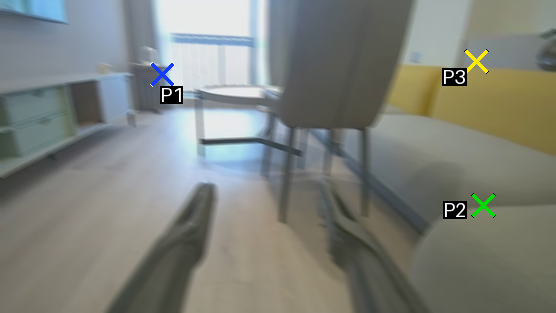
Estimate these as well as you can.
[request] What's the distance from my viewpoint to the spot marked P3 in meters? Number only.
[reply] 1.91
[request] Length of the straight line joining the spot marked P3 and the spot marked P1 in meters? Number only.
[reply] 3.13
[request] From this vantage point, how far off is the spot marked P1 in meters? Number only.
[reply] 3.12
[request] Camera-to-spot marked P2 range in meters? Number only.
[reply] 0.77
